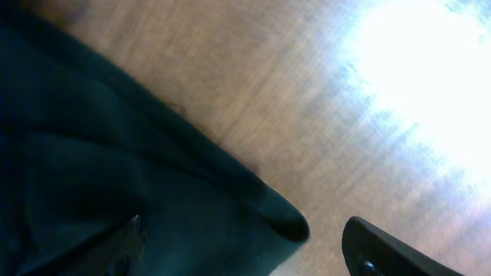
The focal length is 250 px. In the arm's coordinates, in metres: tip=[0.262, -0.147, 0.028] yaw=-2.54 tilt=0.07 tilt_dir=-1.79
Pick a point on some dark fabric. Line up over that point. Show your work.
Dark fabric: at (106, 159)
Going straight down, the gripper lands at: (239, 177)
Offset right in the image ≈ -0.065 m
Offset up in the image ≈ 0.013 m
Image right, in the arm's axes = (cos(yaw), sin(yaw)) = (cos(-2.54), sin(-2.54)) = (-0.824, -0.566)
Image up, in the arm's axes = (-sin(yaw), cos(yaw)) = (0.566, -0.824)
Move = offset right * image right + offset up * image up = -0.065 * (-0.824, -0.566) + 0.013 * (0.566, -0.824) = (0.061, 0.026) m
New position = tip + move = (0.262, -0.147) + (0.061, 0.026) = (0.323, -0.121) m
Length of the move = sqrt(0.061^2 + 0.026^2) = 0.066 m
Lined up already (within 0.02 m)? 0.066 >= 0.02, so no
